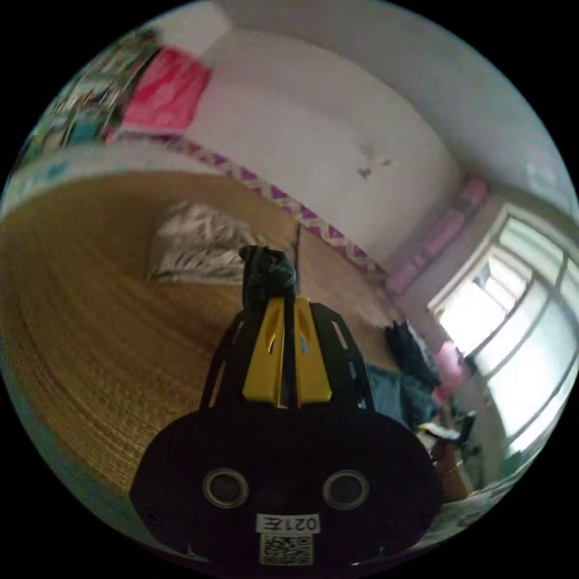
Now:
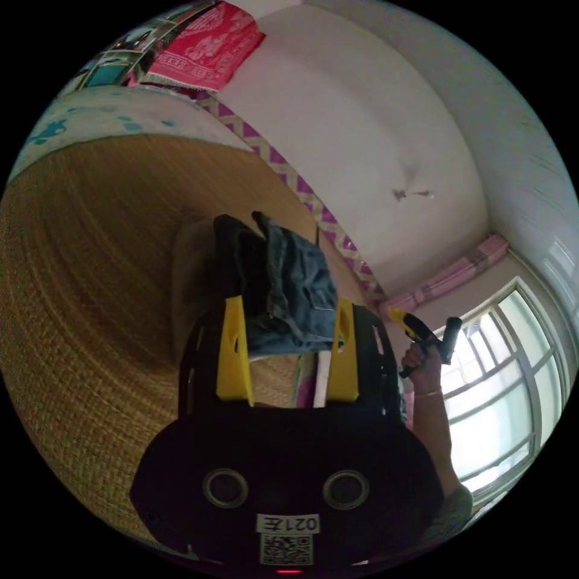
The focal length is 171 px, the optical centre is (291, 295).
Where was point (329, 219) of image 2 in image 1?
[309, 215]
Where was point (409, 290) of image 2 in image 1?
[407, 259]
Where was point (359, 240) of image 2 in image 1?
[343, 227]
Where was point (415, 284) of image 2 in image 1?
[412, 251]
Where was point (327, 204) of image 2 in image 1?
[304, 202]
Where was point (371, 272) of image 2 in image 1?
[365, 253]
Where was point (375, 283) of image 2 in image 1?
[373, 263]
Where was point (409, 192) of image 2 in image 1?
[373, 168]
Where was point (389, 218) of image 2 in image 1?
[364, 197]
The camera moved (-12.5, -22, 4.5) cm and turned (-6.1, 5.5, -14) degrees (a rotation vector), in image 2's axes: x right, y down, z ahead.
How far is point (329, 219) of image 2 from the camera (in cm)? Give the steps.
Same point in image 1: (309, 215)
Lens distortion: small
With the camera's turn undone = (309, 215) rotated by (6.1, -5.5, 14) degrees = (315, 198)
Shift in y = 198 - 219 = -21 px
Pixels from centre = 198 - 295 = -97 px
Depth = (focal length * move down - pixels from centre * move ahead) / shift = (171 * (-22) - (-97) * 4.5) / (-21) = (-3762 - (-436.5)) / (-21) = -3325.5 / (-21) = 158.4 cm
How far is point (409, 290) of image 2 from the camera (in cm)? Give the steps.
Same point in image 1: (407, 259)
Lens distortion: too large to triangulate
Depth: about 181.7 cm
